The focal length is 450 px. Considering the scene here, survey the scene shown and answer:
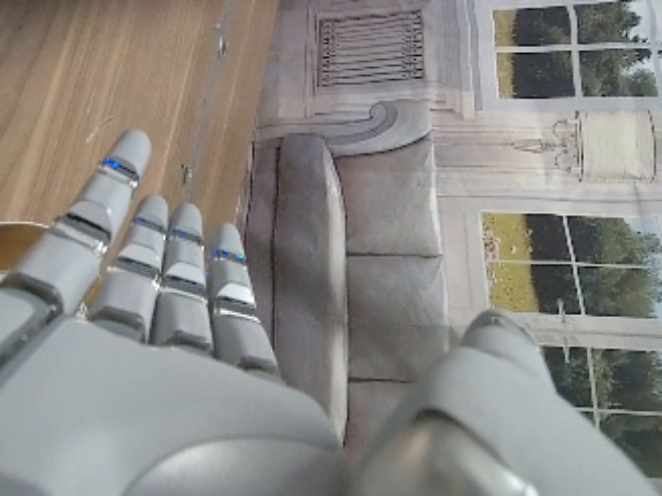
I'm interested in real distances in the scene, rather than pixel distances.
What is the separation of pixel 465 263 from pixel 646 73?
44.7cm

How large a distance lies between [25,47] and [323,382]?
617 mm

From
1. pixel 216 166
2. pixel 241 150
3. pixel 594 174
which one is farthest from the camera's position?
pixel 594 174

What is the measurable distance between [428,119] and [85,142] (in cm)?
64.3

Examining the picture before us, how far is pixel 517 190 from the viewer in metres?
0.795

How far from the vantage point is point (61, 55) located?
24.8cm

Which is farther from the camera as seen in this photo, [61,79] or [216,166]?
[216,166]

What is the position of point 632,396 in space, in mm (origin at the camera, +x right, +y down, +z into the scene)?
(417, 193, 703)

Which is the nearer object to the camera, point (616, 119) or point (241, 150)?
point (241, 150)

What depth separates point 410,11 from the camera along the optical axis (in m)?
0.869

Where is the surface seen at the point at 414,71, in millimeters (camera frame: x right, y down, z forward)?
(144, -295, 837)

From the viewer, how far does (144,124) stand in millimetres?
368

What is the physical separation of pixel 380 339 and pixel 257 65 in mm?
471

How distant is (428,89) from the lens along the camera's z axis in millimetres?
829

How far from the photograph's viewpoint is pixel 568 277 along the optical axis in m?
0.750

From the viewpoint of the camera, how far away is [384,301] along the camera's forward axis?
0.730 m

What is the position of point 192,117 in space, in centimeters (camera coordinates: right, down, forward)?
(-15.6, -13.4, 48.2)

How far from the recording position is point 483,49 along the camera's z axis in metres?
0.850

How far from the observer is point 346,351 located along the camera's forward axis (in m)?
0.751

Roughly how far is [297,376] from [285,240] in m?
0.209

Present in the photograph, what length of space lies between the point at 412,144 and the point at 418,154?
2.0cm

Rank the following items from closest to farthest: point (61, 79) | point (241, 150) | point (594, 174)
point (61, 79), point (241, 150), point (594, 174)

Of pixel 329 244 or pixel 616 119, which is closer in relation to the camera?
pixel 329 244
